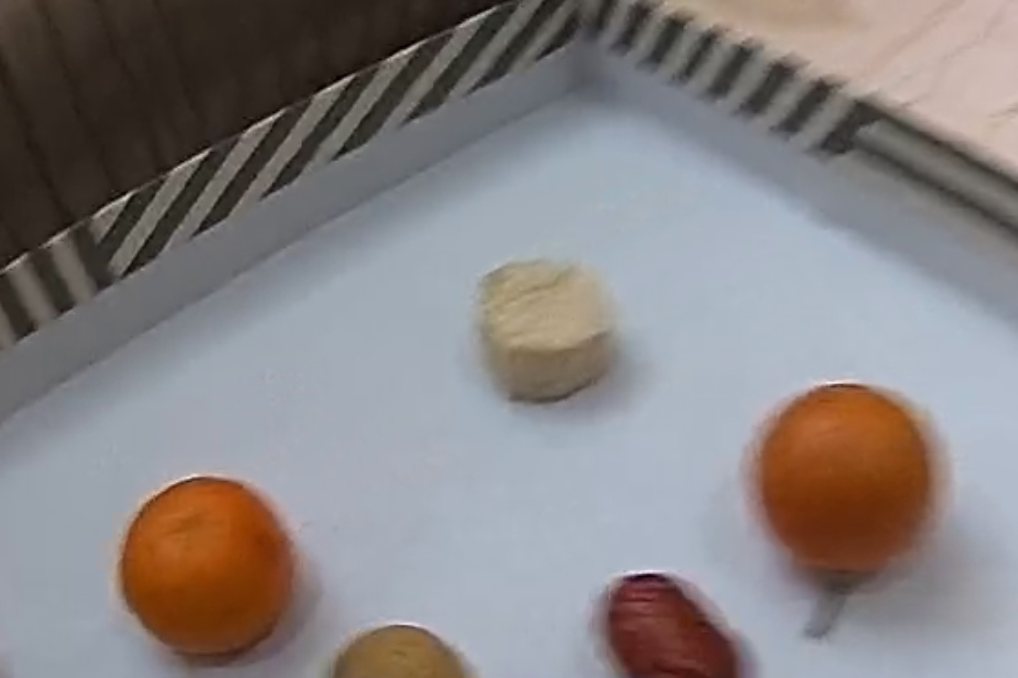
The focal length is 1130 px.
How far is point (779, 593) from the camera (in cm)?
19.3
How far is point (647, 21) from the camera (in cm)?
27.3
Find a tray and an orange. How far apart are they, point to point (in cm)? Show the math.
Tray: at (265, 320), depth ~ 26.0 cm
Orange: at (205, 560), depth ~ 18.3 cm
Difference in the image plane ~ 4.9 cm
Depth difference = 26.0 - 18.3 = 7.7 cm
Straight-line distance = sqrt(difference in the image plane**2 + depth difference**2) = sqrt(4.9**2 + 7.7**2) = 9.1 cm
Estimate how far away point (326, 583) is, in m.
0.21
